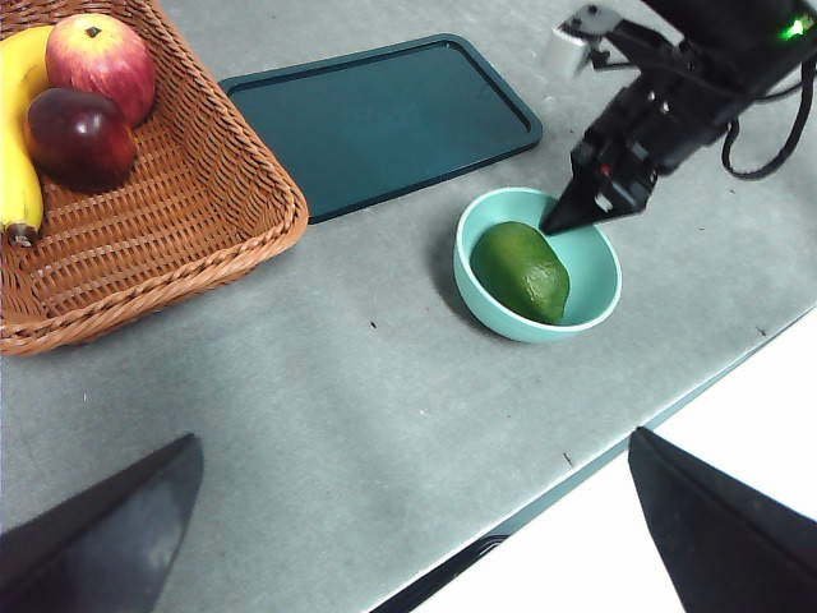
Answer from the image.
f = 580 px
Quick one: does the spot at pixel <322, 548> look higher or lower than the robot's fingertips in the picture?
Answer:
In the picture, the spot at pixel <322, 548> appears lower than the robot's fingertips.
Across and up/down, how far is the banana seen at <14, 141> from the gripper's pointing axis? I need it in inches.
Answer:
To center the banana seen at <14, 141> on the tool axis, the gripper moves 10.1 in left and 1.6 in up.
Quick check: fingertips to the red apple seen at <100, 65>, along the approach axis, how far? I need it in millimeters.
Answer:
It's 314 mm.
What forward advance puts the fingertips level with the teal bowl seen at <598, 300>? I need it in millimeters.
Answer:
Close to 279 mm.
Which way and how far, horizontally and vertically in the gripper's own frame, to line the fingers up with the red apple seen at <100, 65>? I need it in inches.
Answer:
The alignment correction needed for the red apple seen at <100, 65> in the gripper frame is 8.4 in left and 3.4 in up.
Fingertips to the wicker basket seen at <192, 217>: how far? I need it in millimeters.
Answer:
I'd put it at 345 mm.
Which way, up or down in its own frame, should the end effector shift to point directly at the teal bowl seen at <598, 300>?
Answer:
In the tool frame, pointing straight at the teal bowl seen at <598, 300> requires the gripper to move down.
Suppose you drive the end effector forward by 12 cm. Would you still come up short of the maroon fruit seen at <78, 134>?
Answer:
yes
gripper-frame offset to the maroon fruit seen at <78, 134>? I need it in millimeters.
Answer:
Go 212 mm left, 44 mm up and 272 mm forward.
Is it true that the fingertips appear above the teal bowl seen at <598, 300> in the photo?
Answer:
No.
